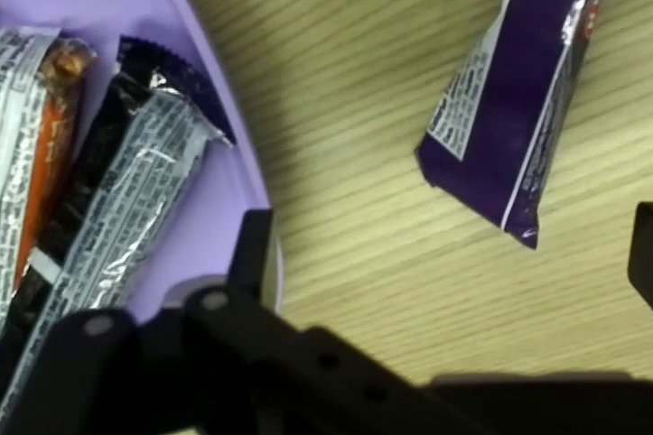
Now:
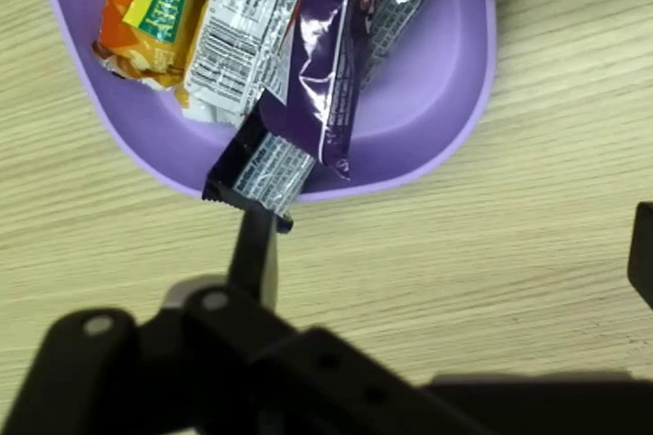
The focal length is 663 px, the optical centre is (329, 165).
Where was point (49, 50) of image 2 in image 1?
out of view
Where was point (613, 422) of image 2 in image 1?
on the gripper
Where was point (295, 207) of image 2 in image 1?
hidden
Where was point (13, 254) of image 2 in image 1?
out of view
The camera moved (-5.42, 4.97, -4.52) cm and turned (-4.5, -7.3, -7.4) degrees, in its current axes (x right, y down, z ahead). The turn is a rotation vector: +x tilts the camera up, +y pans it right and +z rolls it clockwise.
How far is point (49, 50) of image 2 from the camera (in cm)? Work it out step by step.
Same point in image 1: out of view, so can't triangulate
Depth by eye ≈ 33.6 cm
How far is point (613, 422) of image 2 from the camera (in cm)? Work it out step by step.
Same point in image 1: it moves with the camera, so can't triangulate
Depth by eye ≈ 9.0 cm
